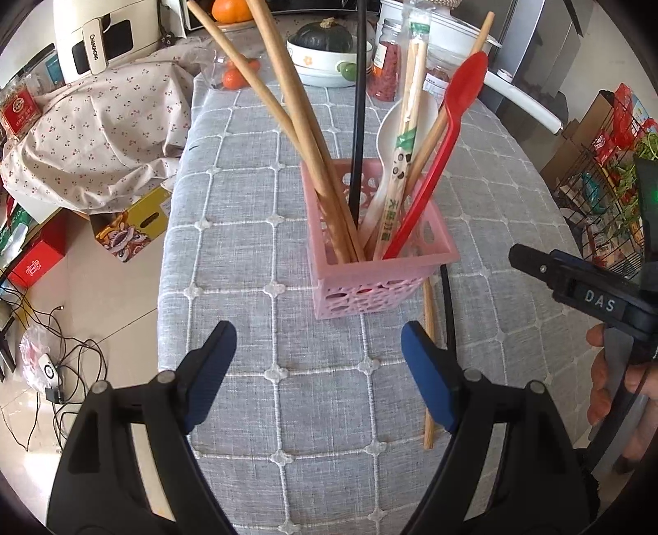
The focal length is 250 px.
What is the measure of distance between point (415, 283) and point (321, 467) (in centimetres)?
15.4

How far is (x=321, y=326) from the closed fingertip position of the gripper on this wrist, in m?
0.069

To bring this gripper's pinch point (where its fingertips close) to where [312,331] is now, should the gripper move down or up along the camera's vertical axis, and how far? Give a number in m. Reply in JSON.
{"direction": "down", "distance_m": 0.022}

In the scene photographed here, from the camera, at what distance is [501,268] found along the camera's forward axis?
0.757ft

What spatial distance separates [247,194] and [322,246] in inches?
6.40

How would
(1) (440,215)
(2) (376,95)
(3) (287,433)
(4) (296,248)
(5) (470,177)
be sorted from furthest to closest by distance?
1. (2) (376,95)
2. (5) (470,177)
3. (4) (296,248)
4. (3) (287,433)
5. (1) (440,215)

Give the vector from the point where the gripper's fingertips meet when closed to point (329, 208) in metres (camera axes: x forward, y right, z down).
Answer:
(0.007, 0.007, -0.063)

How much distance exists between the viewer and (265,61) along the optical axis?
0.368 m

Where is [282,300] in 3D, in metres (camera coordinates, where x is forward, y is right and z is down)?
(0.204, -0.029, 0.034)

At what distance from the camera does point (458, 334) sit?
197 mm

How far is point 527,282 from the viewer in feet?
0.739

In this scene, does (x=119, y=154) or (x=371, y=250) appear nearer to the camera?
(x=371, y=250)

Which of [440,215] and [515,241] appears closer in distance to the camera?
[440,215]

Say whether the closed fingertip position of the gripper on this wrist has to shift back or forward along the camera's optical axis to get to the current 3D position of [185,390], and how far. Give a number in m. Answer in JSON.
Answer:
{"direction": "back", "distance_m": 0.066}

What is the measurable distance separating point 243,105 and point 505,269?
41.6 centimetres

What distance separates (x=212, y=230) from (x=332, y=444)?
0.214 metres

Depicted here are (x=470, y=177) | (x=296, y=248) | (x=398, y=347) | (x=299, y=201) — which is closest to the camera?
(x=398, y=347)

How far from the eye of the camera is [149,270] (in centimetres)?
52.8

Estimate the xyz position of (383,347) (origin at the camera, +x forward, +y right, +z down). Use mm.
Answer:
(191, 53, 71)

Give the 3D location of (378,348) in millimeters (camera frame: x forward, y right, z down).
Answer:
(190, 49, 72)

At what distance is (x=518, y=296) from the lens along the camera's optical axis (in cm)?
21.6

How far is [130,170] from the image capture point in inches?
16.20

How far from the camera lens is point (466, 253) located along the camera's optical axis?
0.777 feet

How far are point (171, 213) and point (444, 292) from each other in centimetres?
29.0

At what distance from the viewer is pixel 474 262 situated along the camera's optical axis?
0.232 m

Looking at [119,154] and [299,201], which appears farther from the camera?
[119,154]

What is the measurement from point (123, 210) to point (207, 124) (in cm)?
32.4
